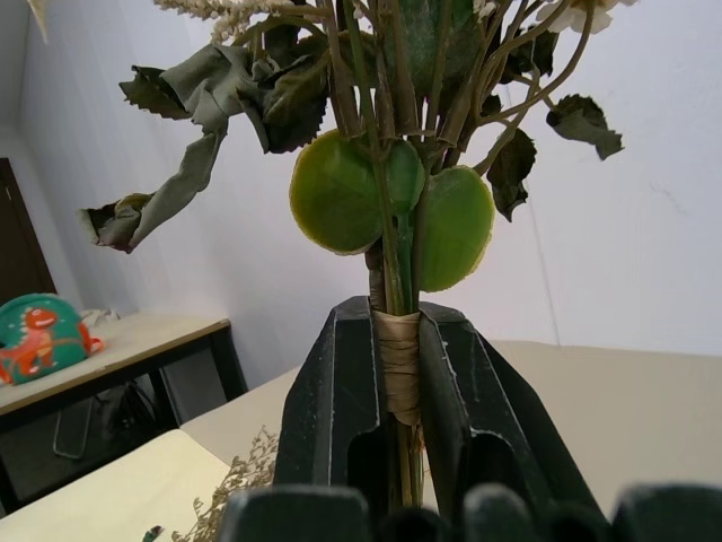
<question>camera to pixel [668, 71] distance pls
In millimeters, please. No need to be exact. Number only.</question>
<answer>401</answer>
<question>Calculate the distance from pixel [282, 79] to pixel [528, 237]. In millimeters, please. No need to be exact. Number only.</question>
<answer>516</answer>
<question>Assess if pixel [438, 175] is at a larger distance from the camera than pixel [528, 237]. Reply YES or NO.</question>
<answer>NO</answer>
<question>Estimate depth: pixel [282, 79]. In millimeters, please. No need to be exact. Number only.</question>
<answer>87</answer>
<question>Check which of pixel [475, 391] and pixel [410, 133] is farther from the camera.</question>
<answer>pixel [410, 133]</answer>
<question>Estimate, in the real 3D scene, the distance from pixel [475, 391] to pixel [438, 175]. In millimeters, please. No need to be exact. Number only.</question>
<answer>46</answer>
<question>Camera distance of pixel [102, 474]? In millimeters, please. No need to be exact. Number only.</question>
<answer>571</answer>
